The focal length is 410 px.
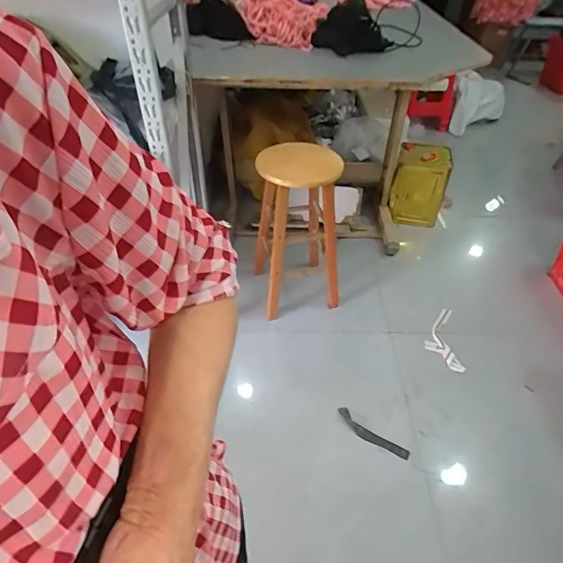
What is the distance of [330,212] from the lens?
1.540 m

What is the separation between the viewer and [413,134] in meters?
2.587

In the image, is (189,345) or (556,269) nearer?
(189,345)

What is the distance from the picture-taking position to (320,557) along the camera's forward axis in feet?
3.400

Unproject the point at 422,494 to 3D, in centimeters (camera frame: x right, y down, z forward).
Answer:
(38.6, 58.4, 112.3)

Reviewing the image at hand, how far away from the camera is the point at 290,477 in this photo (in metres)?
1.186

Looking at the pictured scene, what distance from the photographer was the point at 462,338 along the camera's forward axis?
60.88 inches

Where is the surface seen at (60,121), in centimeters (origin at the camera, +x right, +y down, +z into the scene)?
(-9.2, -6.7, 17.0)

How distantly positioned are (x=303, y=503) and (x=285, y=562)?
149 millimetres

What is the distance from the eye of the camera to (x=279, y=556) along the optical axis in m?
1.038

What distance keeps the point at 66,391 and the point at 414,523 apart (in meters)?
1.150

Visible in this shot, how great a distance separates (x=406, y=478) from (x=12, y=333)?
122.3 cm

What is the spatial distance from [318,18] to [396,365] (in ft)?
4.519

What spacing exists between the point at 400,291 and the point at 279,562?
1127 millimetres

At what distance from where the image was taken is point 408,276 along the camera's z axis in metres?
1.856

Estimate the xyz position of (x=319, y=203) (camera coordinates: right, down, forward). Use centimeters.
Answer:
(14.1, -28.8, 150.8)

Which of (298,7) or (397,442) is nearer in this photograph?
(397,442)

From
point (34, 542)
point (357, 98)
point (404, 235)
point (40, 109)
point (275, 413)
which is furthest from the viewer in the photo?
point (357, 98)

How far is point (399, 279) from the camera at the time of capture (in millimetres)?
1832

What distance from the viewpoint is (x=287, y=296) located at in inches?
63.93

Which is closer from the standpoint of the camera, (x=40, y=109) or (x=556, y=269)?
(x=40, y=109)

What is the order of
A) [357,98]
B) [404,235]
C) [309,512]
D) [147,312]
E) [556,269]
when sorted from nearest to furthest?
[147,312]
[309,512]
[556,269]
[404,235]
[357,98]

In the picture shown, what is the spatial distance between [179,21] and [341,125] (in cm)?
140.5
